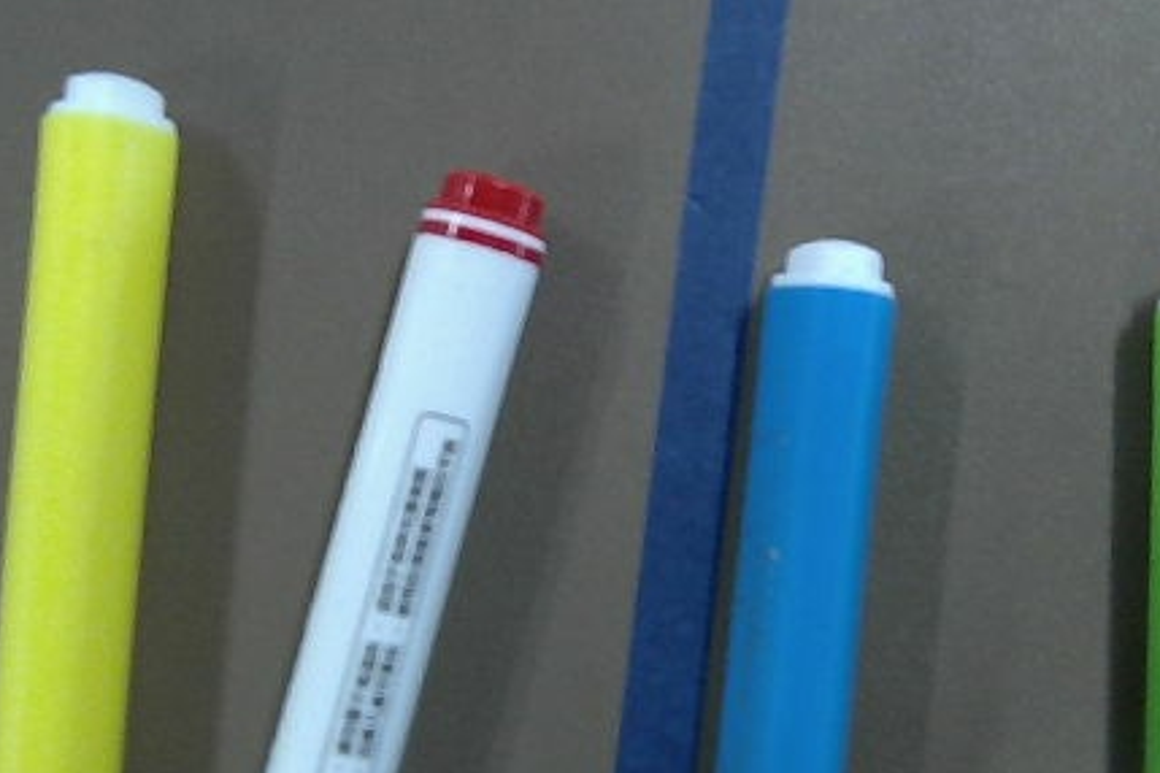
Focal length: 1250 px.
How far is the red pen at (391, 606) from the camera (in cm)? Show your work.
Real span ≈ 1.5 cm
Endpoints: (314, 585), (442, 620)
Span in the image = √((442 − 314)² + (620 − 585)²) = 133 px
Depth = focal length × real span / span in the image = 1250 × 1.5 / 133 = 14.1 cm
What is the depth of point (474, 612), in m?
0.16
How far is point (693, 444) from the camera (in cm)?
15.9
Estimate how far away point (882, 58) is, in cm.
16.2
